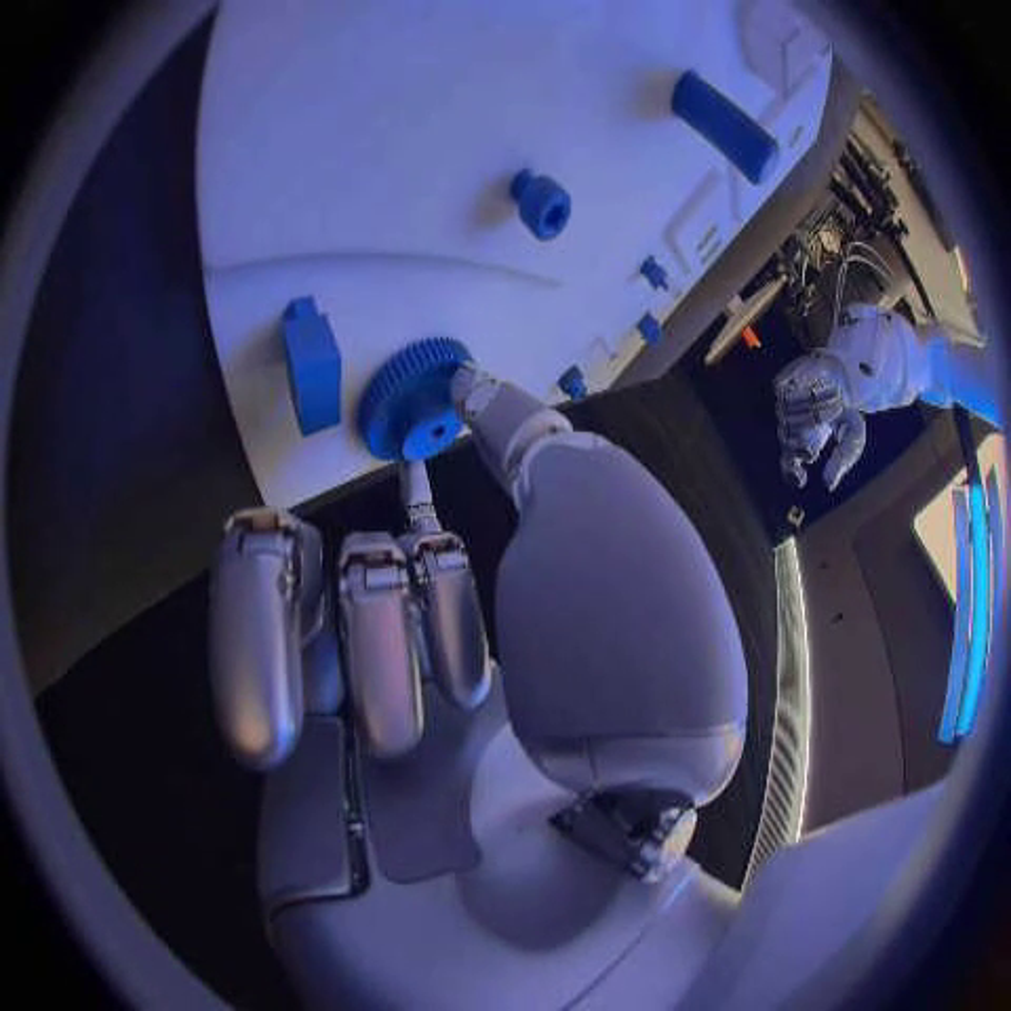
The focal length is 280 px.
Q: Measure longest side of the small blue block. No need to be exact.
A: 3 centimeters.
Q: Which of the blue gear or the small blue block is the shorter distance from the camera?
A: The small blue block.
